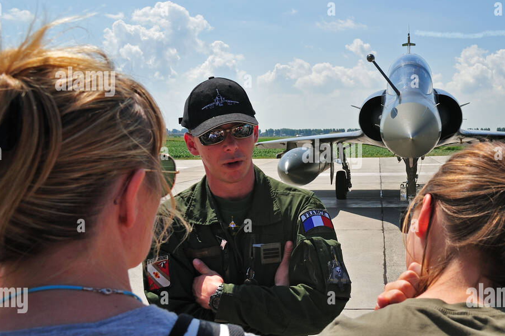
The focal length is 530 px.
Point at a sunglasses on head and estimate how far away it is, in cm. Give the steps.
Location: (222, 134)
Edge pixels: (199, 140), (253, 128)
Size in the image = sqrt((253 - 199)^2 + (140 - 128)^2) = 55 px
Real size: about 12.8 cm
Distance = focal length * real size / size in the image = 530 * 12.8 / 55 = 123.3 cm
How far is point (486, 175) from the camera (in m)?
0.755
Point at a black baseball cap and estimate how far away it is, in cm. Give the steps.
Location: (216, 105)
Edge pixels: (179, 118), (248, 98)
Size in the image = sqrt((248 - 179)^2 + (118 - 98)^2) = 72 px
Real size: about 16.5 cm
Distance = focal length * real size / size in the image = 530 * 16.5 / 72 = 121.5 cm
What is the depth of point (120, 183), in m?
0.609
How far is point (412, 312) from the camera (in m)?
0.672
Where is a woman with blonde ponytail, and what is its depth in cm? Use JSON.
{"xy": [476, 293], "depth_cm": 72.4}
